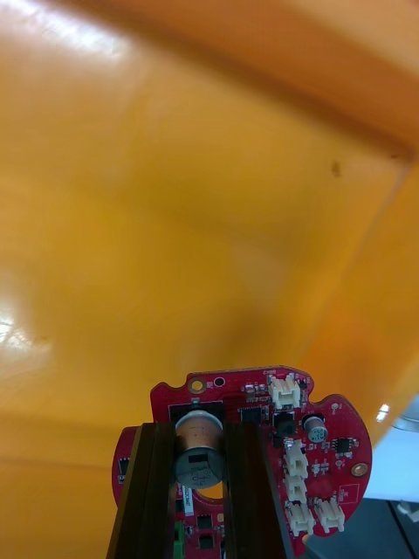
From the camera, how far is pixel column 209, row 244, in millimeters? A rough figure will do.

184 millimetres

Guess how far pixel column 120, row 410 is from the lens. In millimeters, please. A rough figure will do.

225 millimetres

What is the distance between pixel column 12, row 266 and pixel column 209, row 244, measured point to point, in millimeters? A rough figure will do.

102 millimetres

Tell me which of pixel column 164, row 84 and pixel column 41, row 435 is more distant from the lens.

pixel column 41, row 435

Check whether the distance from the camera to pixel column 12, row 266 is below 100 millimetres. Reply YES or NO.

NO

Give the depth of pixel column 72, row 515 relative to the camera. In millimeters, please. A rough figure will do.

221 millimetres

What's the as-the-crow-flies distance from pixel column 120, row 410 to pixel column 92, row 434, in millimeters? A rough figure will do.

28 millimetres

